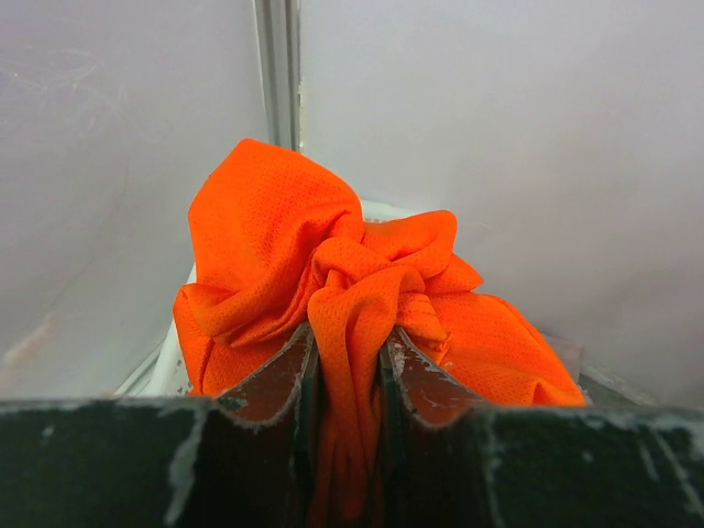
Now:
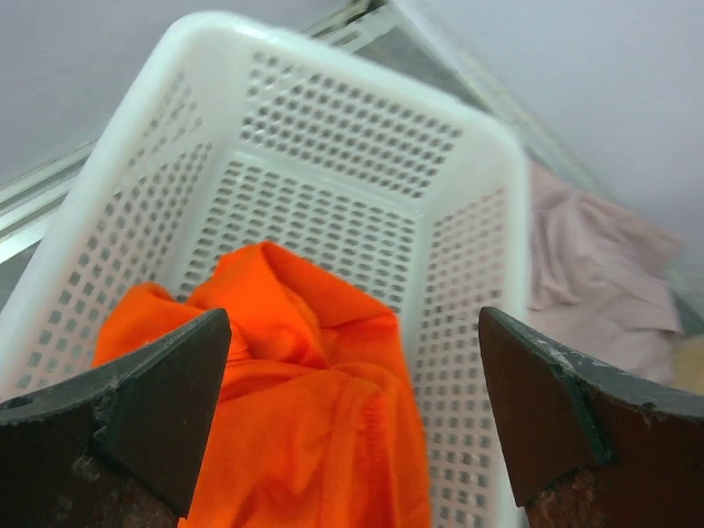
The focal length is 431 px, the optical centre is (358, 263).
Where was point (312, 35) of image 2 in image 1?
hidden
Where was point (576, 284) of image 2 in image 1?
hidden
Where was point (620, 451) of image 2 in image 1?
on the gripper
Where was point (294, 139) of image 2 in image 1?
hidden
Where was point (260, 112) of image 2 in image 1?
hidden
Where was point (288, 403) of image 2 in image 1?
out of view
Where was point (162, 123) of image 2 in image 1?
hidden
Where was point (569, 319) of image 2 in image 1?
hidden
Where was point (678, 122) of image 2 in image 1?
[535, 264]
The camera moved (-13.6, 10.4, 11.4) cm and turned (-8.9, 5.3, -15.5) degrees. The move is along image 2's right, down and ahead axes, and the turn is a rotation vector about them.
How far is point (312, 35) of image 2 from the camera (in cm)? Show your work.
In image 1: hidden, so can't triangulate
Depth ≈ 47.1 cm
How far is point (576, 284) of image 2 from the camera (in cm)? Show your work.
In image 1: hidden, so can't triangulate
Depth ≈ 36.6 cm
